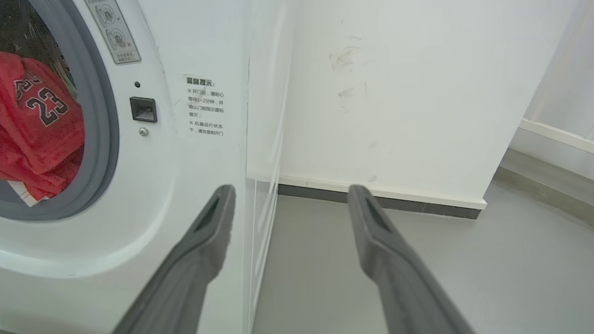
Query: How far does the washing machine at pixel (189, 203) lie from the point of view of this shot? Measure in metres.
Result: 0.288 metres
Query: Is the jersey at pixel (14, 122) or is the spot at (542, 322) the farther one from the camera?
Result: the spot at (542, 322)
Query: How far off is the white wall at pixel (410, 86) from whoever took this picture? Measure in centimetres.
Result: 80.2 centimetres
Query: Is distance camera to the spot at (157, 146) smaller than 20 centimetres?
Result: no
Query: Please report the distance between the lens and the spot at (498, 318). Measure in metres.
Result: 0.662 metres
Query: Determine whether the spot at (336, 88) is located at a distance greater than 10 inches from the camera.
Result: yes
